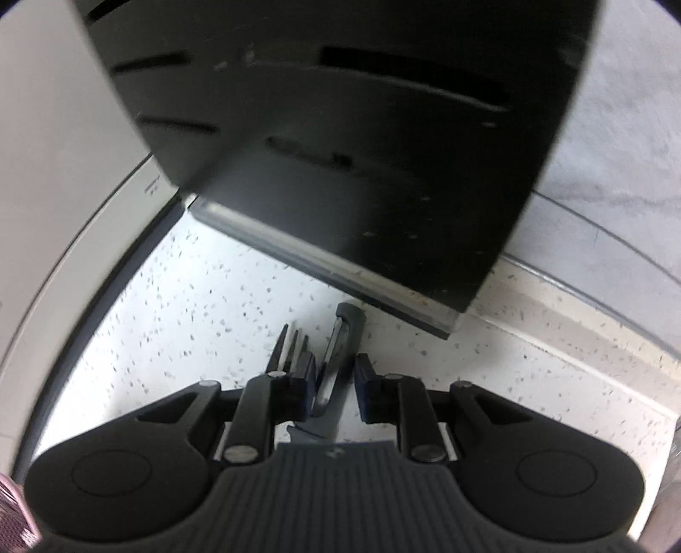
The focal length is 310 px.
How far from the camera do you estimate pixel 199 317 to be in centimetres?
19.6

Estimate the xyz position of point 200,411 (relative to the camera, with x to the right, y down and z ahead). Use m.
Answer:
(-0.034, 0.031, 0.070)

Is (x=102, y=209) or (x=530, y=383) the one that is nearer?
(x=530, y=383)

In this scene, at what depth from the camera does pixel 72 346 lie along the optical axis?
187mm

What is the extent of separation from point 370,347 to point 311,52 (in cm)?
15.0

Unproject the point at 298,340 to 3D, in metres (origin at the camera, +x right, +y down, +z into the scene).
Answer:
(-0.022, 0.032, 0.182)

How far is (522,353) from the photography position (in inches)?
6.37

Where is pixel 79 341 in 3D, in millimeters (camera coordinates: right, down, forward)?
(-207, 45, 191)

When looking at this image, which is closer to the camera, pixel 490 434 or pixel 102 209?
pixel 490 434

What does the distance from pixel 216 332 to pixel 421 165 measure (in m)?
0.17

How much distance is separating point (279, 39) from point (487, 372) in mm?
177

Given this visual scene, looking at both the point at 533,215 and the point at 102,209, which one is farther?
the point at 102,209

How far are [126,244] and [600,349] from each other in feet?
1.08

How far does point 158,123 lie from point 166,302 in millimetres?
136

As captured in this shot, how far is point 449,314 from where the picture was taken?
0.12m

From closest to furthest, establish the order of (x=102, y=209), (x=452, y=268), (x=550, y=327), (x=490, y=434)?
(x=490, y=434) < (x=452, y=268) < (x=550, y=327) < (x=102, y=209)

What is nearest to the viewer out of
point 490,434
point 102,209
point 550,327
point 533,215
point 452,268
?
point 490,434

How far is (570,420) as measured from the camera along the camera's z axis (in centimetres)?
13.7

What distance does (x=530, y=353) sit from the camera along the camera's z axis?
0.16m

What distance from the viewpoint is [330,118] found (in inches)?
2.59

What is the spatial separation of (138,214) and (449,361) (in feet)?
0.79

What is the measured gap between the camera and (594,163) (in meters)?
0.08

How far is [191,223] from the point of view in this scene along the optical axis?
23.7cm
